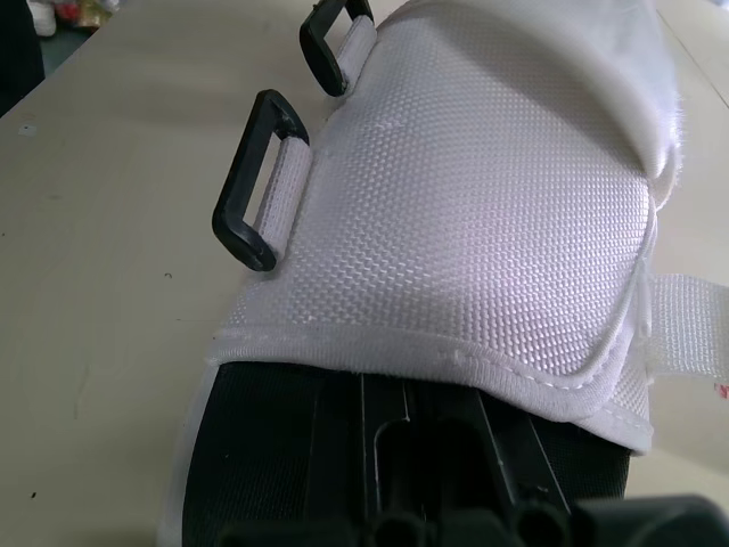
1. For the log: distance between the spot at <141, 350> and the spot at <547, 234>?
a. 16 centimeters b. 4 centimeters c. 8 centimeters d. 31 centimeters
c
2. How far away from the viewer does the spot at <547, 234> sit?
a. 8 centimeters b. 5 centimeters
a
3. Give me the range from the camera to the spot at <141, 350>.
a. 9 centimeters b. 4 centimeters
a
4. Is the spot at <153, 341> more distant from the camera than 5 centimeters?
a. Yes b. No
a
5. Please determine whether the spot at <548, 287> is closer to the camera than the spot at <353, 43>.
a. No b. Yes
b
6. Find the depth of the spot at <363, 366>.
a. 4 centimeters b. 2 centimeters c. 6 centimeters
c
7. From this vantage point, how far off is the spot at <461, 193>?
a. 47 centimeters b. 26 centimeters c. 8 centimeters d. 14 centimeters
c
